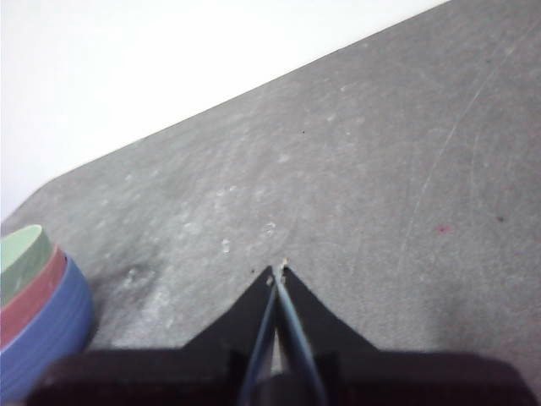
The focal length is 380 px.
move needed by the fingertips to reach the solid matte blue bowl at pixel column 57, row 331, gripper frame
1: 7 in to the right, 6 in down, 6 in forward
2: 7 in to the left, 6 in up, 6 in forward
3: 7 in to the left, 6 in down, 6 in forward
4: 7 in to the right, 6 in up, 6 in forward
3
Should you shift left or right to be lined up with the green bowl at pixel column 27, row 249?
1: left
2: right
1
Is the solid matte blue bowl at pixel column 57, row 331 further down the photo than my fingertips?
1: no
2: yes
2
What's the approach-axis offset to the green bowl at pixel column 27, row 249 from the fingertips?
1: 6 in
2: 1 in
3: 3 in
1
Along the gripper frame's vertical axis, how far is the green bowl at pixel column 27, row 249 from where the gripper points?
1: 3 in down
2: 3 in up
1
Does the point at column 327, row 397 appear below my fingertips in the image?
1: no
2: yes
2
